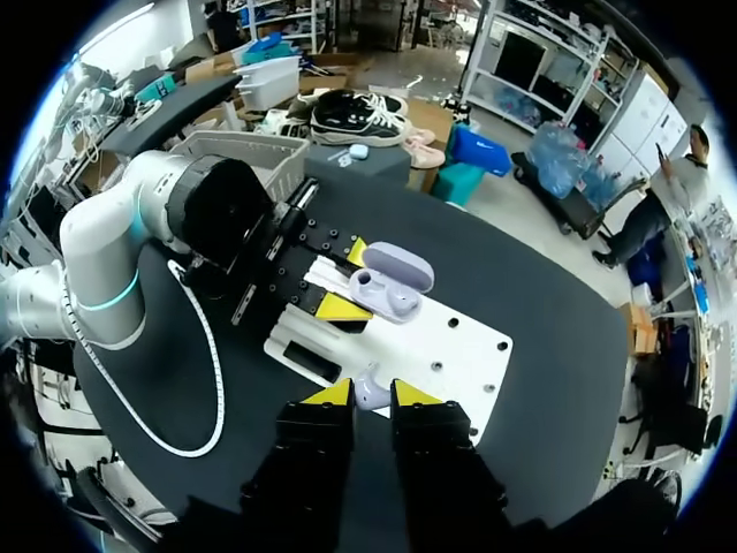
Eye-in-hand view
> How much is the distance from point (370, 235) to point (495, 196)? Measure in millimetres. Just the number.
1559
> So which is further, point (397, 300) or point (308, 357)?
point (308, 357)
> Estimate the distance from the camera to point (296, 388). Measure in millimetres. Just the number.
265
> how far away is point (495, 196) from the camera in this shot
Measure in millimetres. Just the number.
1498
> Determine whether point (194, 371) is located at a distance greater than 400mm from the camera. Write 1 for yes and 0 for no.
0
